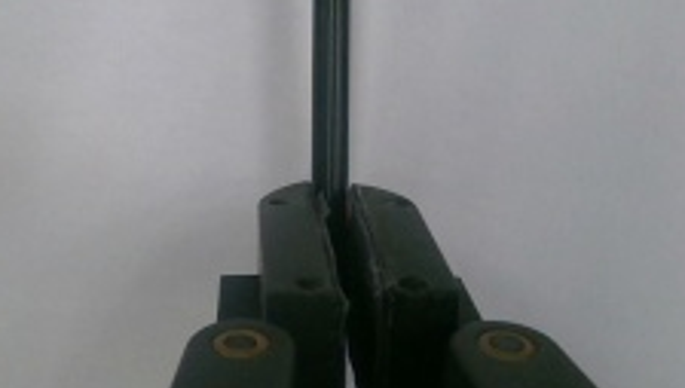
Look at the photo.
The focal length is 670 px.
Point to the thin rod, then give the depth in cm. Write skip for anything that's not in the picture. <331, 38>, 12.0 cm
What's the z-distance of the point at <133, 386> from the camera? 11.1 cm
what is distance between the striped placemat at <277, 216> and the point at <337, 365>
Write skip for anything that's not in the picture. skip
